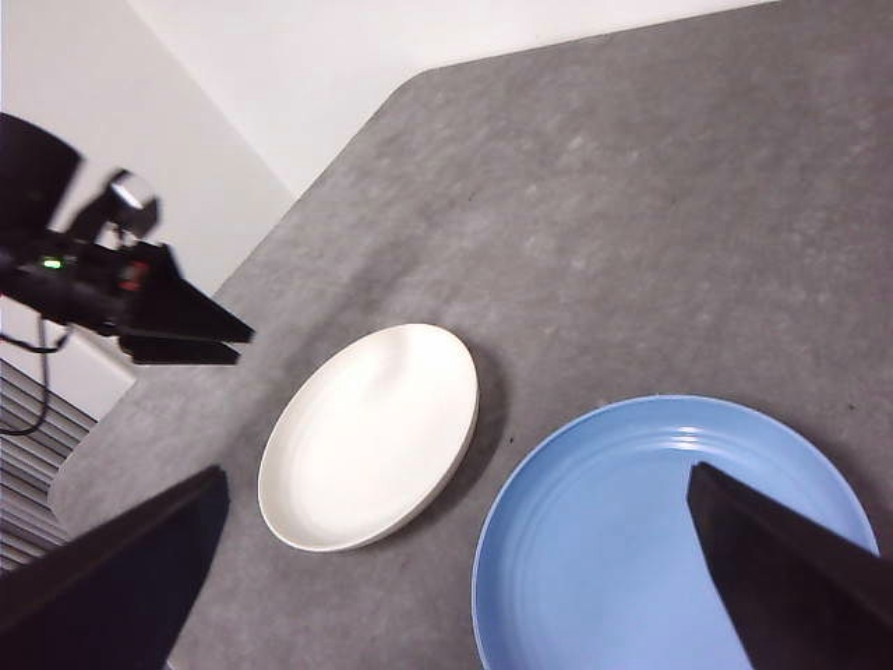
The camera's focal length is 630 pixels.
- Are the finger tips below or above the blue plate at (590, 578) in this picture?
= above
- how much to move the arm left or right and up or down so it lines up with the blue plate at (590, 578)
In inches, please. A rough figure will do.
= right 3, down 7
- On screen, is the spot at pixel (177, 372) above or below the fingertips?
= above
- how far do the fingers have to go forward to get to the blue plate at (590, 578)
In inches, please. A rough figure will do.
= 7
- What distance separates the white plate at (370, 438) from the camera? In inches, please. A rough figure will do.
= 20
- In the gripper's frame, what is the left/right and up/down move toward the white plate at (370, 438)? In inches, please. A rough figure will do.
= left 3, down 7
